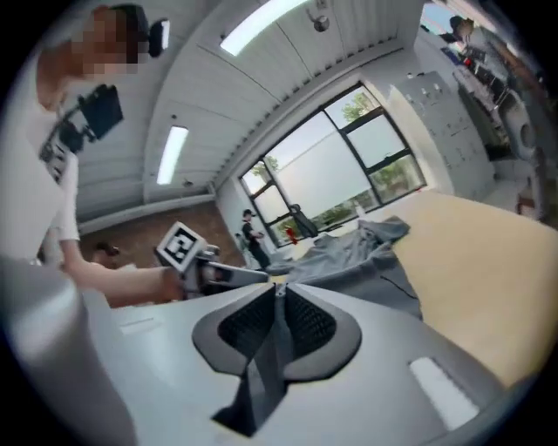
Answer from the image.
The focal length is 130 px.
Distance (the surface at (x=393, y=245), the surface at (x=254, y=195)): 314 cm
depth to the surface at (x=317, y=100): 177 cm
spatial distance the surface at (x=262, y=160) to the surface at (x=317, y=100): 166 cm
distant one of the surface at (x=224, y=225), the surface at (x=262, y=160): the surface at (x=224, y=225)
farther from camera (the surface at (x=186, y=278) vs the surface at (x=393, y=245)): the surface at (x=393, y=245)
the surface at (x=355, y=120) camera depth: 177 cm
camera range to the surface at (x=254, y=195): 321 cm
